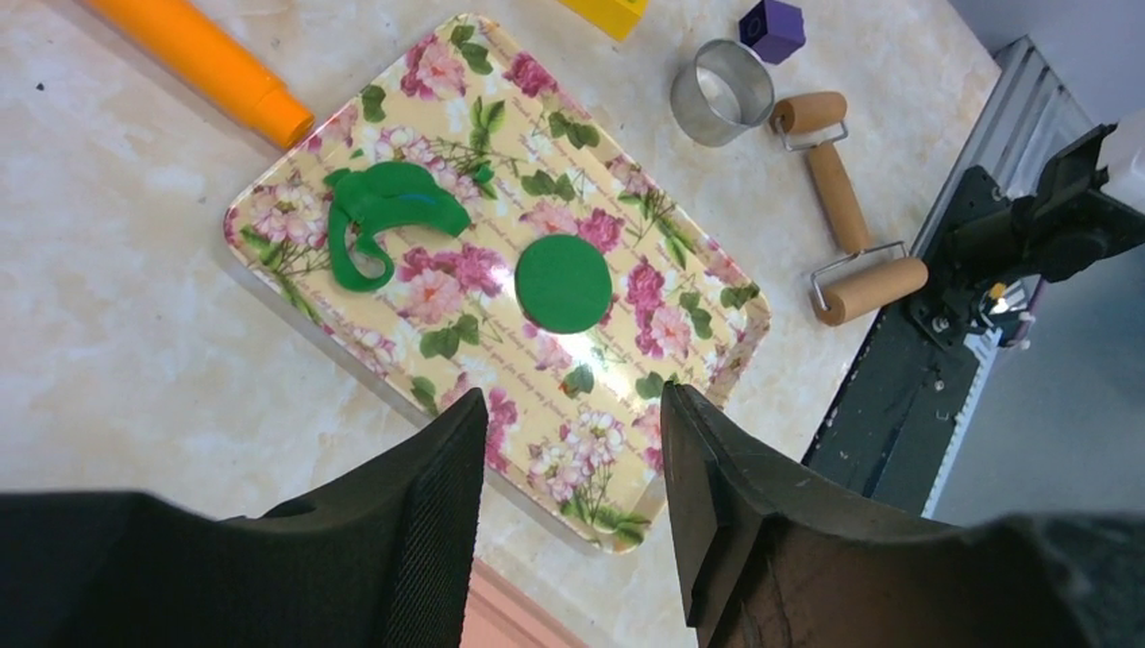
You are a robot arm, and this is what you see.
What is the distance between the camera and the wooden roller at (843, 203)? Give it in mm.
463 mm
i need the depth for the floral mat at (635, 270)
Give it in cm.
39.5 cm
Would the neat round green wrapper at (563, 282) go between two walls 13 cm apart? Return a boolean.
true
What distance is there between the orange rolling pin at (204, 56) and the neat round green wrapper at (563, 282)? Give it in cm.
22.1 cm
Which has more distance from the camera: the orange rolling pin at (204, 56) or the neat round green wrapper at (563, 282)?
the neat round green wrapper
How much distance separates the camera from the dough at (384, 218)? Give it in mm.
323 mm
